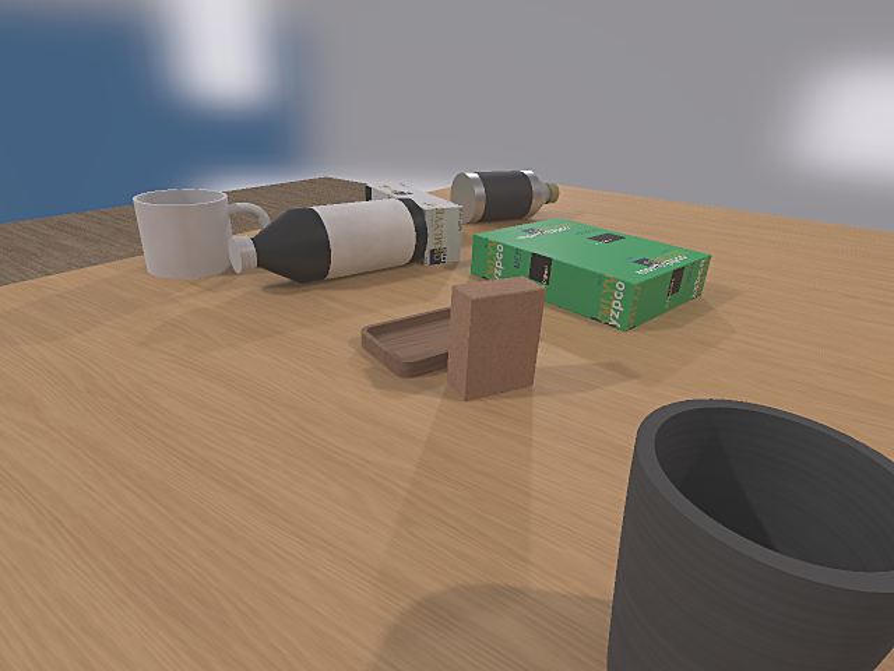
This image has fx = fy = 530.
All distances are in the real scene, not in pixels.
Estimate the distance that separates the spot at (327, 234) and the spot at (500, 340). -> roughly 22 cm
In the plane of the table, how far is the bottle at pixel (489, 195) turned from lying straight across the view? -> roughly 29 deg
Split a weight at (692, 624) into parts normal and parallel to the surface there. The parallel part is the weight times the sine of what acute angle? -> roughly 85 deg
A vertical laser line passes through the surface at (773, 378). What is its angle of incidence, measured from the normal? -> roughly 0 deg
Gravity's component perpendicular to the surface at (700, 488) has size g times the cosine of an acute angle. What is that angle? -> roughly 86 deg
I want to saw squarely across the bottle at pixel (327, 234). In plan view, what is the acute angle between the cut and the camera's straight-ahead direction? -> roughly 39 deg
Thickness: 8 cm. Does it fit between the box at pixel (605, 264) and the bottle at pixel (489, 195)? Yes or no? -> yes
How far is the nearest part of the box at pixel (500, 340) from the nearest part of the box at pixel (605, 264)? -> roughly 12 cm
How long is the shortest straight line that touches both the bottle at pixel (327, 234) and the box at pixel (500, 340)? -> roughly 19 cm
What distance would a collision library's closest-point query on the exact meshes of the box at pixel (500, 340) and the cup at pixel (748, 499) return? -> roughly 14 cm
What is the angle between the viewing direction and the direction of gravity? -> roughly 65 deg
